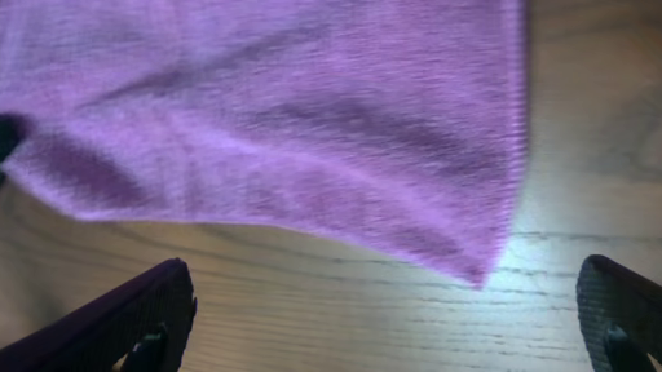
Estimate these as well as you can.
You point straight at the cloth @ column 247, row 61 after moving 6 cm to the left and 2 cm up.
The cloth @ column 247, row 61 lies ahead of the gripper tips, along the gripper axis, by 12 cm.
